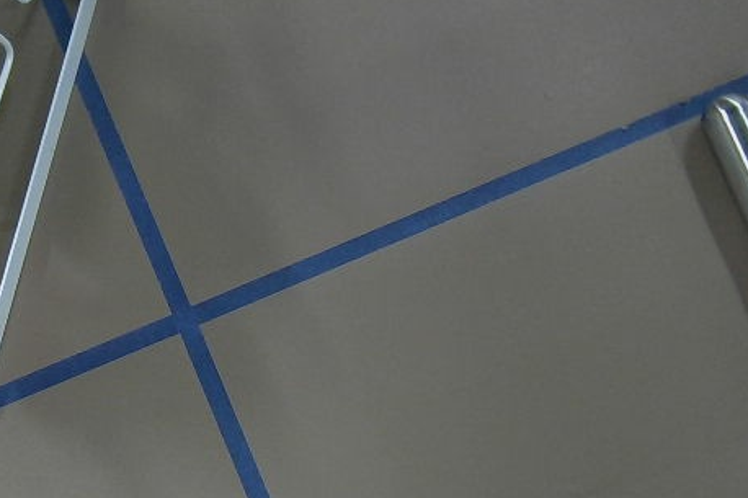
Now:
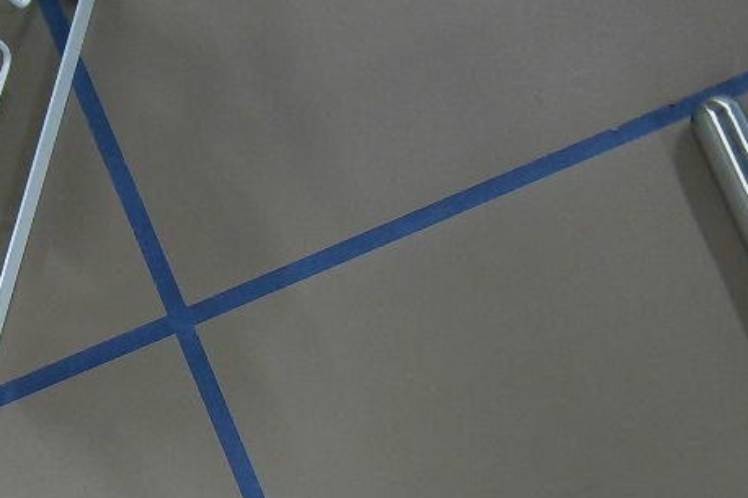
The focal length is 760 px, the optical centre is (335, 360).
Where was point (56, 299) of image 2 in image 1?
[59, 298]
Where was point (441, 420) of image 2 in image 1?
[448, 421]
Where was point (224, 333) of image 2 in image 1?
[229, 332]
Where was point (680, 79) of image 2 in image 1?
[690, 77]
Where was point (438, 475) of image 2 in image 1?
[444, 477]
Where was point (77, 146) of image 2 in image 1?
[80, 143]
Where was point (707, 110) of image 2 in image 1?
[718, 108]
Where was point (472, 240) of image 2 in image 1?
[480, 240]
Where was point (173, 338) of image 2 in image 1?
[178, 337]
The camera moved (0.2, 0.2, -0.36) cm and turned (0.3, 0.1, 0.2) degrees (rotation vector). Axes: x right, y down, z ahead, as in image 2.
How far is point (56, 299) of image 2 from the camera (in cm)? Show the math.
In image 1: (59, 298)
Lens distortion: small
Without the rotation = (59, 298) rotated by (-0.3, -0.1, -0.2) degrees = (57, 303)
Shift in y = 303 - 299 = 4 px, too small to triangulate
Depth: about 37.5 cm
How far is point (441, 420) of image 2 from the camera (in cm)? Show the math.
In image 1: (448, 421)
Lens distortion: small
Without the rotation = (448, 421) rotated by (-0.3, -0.1, -0.2) degrees = (447, 425)
Shift in x = 447 - 441 = 6 px, too small to triangulate
Depth: about 37.2 cm
